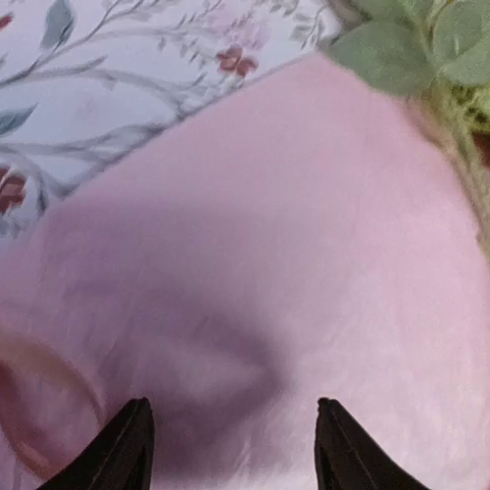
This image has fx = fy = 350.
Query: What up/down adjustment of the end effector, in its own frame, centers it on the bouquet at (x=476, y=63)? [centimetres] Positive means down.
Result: -10.5
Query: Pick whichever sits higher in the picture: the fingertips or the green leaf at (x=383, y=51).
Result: The green leaf at (x=383, y=51).
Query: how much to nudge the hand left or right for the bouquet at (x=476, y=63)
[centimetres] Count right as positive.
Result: +8.8
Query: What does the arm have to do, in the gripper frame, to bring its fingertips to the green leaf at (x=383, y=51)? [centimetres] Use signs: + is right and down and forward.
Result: [+6.2, -10.6, +7.9]
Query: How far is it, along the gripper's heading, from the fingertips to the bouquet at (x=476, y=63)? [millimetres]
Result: 49
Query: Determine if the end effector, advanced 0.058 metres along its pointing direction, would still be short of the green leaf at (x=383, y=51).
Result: Yes.
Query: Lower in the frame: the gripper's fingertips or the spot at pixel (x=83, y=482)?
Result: The spot at pixel (x=83, y=482).
